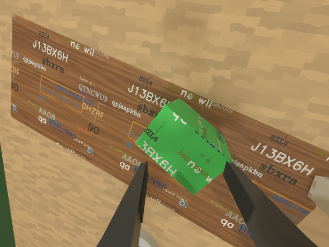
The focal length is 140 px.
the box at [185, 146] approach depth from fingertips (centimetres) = 3.1
